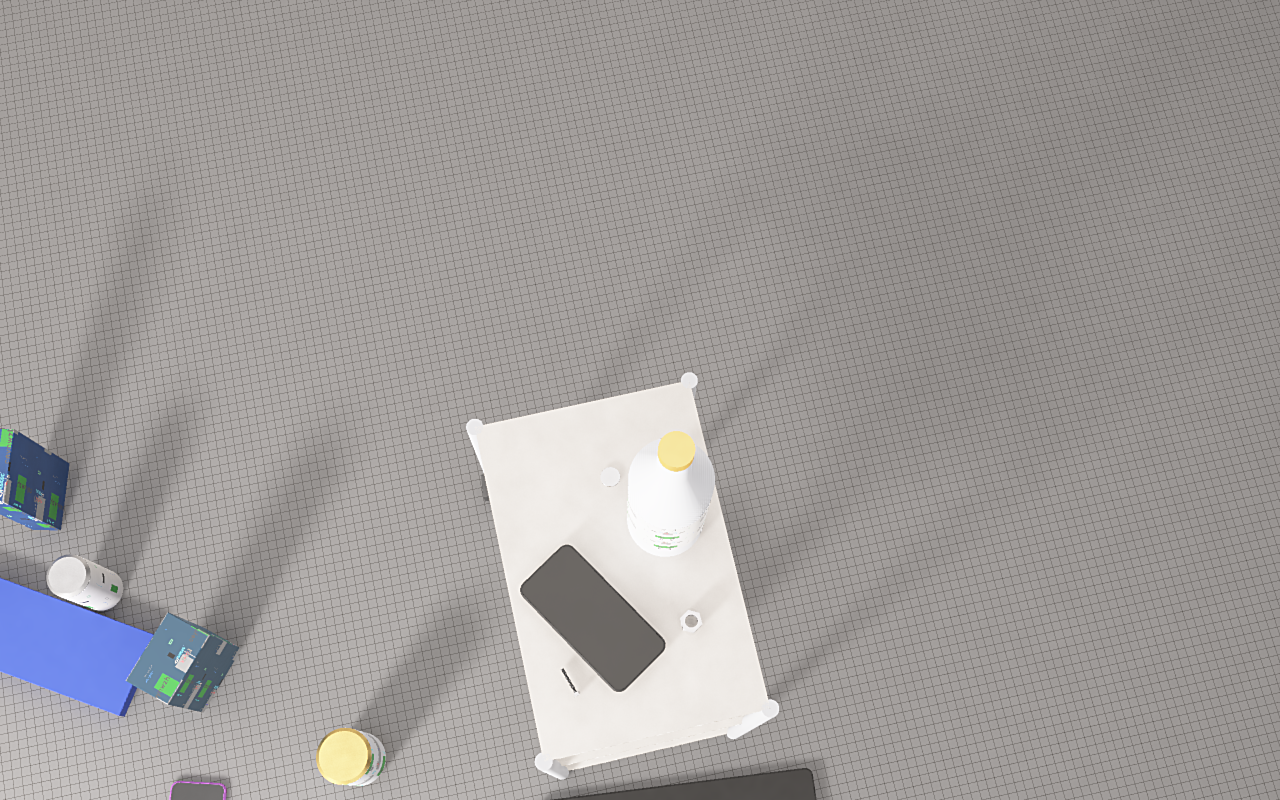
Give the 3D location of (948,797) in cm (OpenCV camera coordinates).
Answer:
(39.0, 50.3, 188.8)

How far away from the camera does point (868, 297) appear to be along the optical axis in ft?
6.767

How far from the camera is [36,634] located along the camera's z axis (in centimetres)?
190.3

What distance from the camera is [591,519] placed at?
148.5 cm

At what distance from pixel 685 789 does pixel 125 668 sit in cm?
72.5

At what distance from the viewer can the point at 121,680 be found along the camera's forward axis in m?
1.889

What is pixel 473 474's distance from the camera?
1.989 m

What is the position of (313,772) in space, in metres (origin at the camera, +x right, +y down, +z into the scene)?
(-0.412, 0.471, 1.886)

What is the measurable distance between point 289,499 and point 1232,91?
1450mm

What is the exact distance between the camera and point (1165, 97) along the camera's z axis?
214.9 cm

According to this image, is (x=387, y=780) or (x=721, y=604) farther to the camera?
(x=387, y=780)

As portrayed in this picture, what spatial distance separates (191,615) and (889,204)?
109.7 centimetres

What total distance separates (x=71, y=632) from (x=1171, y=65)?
1.707 metres

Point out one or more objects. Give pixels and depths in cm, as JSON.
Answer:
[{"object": "bottle", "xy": [669, 494], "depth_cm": 126.4}, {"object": "box", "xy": [31, 482], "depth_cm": 185.9}]

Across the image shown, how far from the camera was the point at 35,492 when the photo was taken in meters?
1.873

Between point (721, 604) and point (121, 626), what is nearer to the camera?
point (721, 604)

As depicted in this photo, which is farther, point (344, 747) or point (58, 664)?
point (58, 664)

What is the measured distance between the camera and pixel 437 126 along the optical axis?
6.959ft
